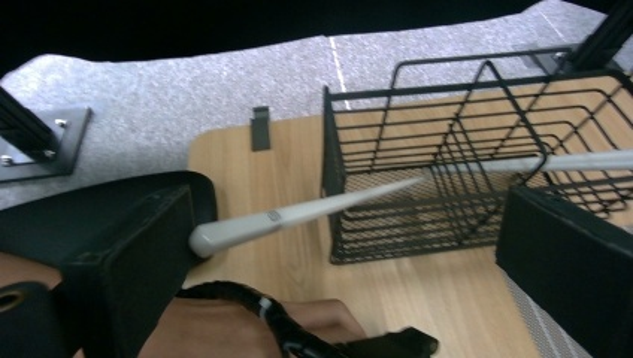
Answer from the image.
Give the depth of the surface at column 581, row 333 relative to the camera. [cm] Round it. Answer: 7 cm.
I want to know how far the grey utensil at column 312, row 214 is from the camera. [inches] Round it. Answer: 5 in.
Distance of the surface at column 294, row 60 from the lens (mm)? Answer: 1354 mm.
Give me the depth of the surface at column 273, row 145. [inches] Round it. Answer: 14 in.
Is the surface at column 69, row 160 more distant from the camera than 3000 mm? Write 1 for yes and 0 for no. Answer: 0
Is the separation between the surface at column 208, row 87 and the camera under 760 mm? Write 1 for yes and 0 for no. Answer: 0
